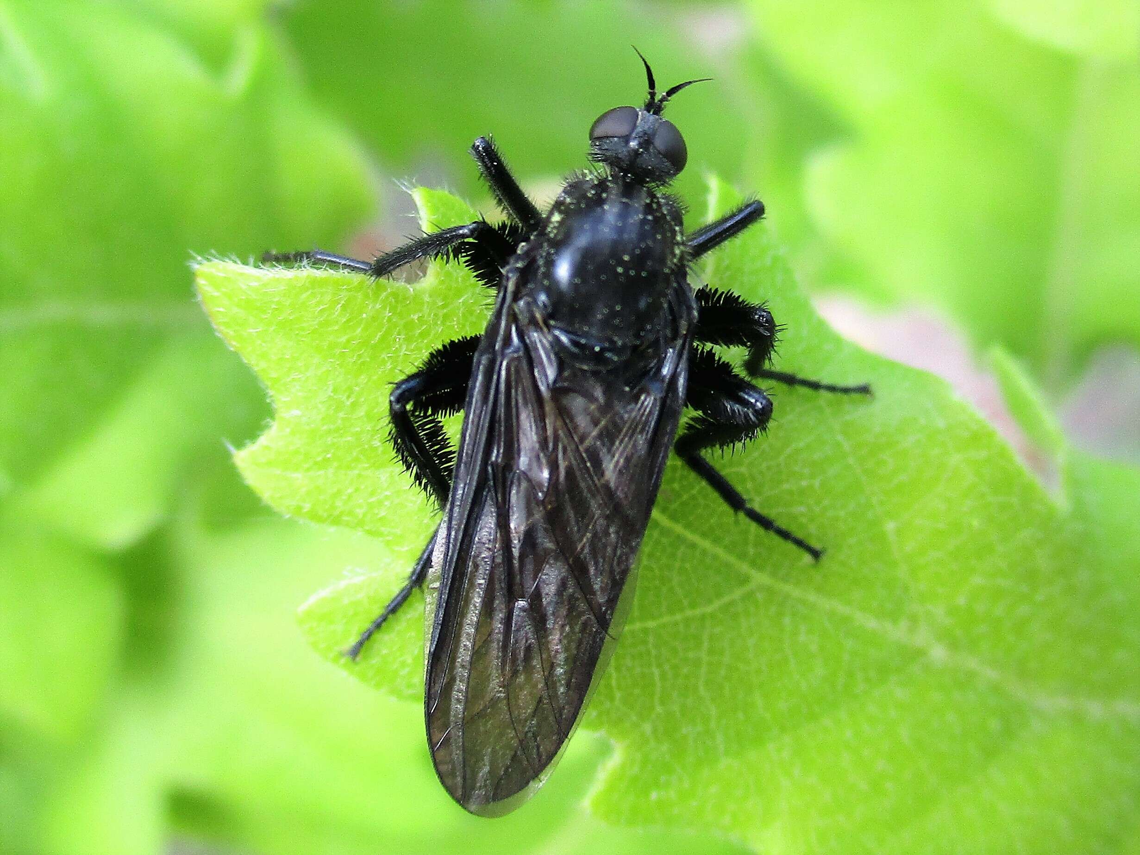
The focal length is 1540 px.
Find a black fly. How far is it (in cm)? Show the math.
Position in the image: (564, 439)
Opposite edges: (467, 809), (650, 74)
Apparent span = sqrt((650 - 467)**2 + (809 - 74)**2) = 757 px
Actual span ~ 1.4 cm
Depth = focal length * actual span / apparent span = 1540 * 1.4 / 757 = 2.8 cm
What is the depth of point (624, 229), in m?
0.03
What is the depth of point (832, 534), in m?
0.03
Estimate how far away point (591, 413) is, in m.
0.03
